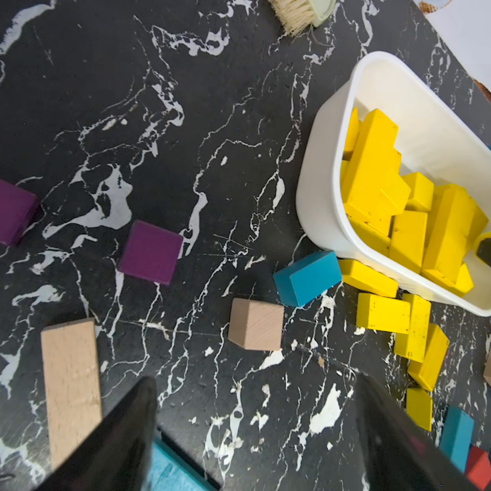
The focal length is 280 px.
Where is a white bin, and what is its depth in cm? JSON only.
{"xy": [443, 151], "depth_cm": 30.8}
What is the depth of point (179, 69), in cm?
21.6
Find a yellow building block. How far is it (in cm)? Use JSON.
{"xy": [384, 313], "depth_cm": 27.2}
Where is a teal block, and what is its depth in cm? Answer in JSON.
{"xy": [313, 274], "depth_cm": 22.4}
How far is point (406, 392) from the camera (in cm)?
29.7
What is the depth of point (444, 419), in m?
0.322
